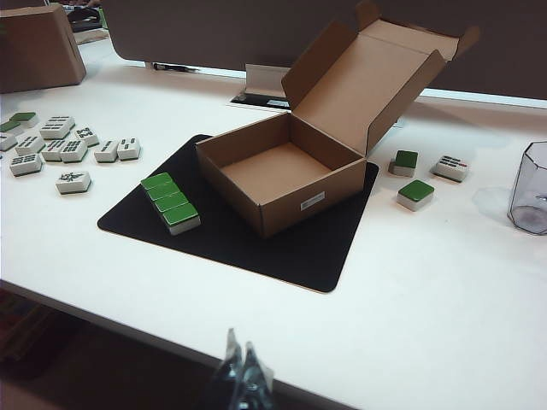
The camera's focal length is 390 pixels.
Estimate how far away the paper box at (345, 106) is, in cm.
61.9
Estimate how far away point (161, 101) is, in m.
0.913
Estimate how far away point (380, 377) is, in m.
0.376
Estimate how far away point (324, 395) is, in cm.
36.6
